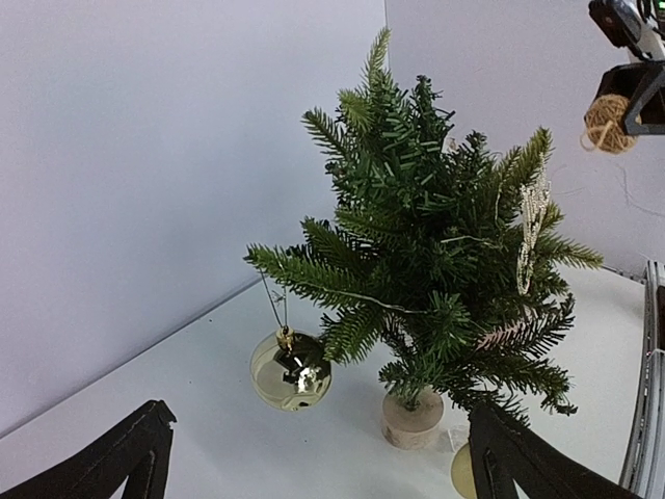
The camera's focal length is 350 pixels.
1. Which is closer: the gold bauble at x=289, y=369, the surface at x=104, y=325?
The gold bauble at x=289, y=369.
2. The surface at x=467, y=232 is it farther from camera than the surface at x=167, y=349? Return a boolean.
False
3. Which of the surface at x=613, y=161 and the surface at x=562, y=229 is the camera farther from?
The surface at x=562, y=229.
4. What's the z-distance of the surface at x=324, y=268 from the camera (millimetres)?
212 mm.
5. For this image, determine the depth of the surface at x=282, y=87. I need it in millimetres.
629 mm.
